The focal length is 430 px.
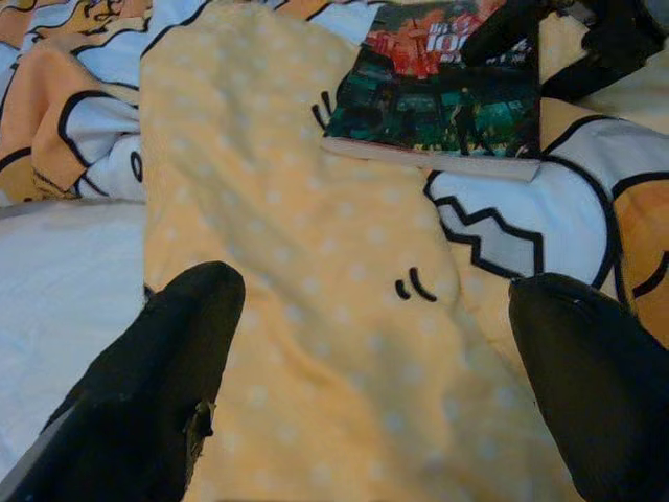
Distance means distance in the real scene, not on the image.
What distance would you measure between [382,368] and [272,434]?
0.066 metres

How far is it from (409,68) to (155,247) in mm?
225

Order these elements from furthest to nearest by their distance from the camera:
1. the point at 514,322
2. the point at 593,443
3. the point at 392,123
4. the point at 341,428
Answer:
the point at 392,123
the point at 341,428
the point at 514,322
the point at 593,443

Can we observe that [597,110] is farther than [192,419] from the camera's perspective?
Yes

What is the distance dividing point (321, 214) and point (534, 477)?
0.180 meters

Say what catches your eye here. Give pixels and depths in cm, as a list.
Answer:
- book (450, 99): 29.5 cm

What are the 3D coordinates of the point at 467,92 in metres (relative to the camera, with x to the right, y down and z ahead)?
(0.090, -0.113, 0.298)

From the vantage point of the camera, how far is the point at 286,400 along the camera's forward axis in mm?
225

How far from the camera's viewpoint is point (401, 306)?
23.6 centimetres

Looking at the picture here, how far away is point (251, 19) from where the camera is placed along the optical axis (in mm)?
361

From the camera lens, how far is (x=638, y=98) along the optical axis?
28.9 centimetres

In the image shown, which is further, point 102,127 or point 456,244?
point 102,127

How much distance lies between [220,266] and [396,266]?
0.163 meters

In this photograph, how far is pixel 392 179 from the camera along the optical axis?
0.270 m

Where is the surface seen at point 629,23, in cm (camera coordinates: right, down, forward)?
(16.2, -12.9, 23.8)

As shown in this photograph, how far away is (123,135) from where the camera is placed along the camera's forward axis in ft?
1.098

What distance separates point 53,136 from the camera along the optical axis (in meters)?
0.330

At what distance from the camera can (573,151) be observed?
257mm
